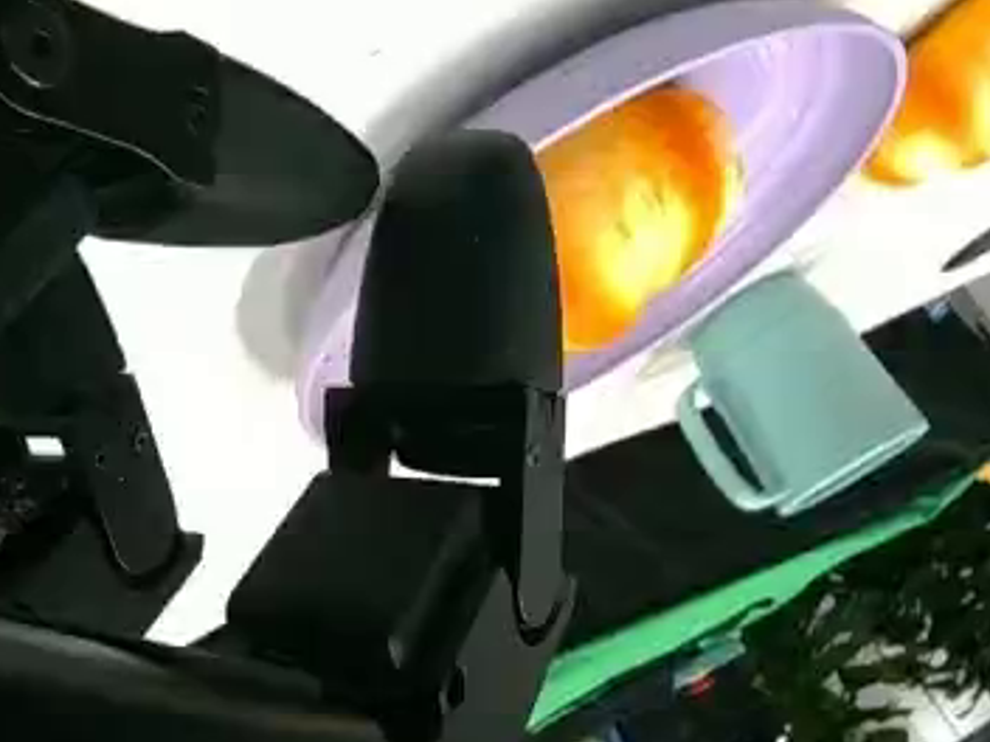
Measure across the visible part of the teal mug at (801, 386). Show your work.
Physical size: about 9.2 cm
Opposite edges: (703, 466), (859, 340)
Size in pixels = sqrt((859 - 703)^2 + (466 - 340)^2) = 201 px
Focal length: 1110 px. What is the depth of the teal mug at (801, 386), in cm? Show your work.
Distance = focal length * physical size / size in pixels = 1110 * 9.2 / 201 = 50.8 cm
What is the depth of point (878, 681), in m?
3.794
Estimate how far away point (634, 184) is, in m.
0.258
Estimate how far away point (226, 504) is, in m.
0.419
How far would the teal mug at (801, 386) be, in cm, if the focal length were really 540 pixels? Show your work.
Distance = focal length * physical size / size in pixels = 540 * 9.2 / 201 = 24.7 cm
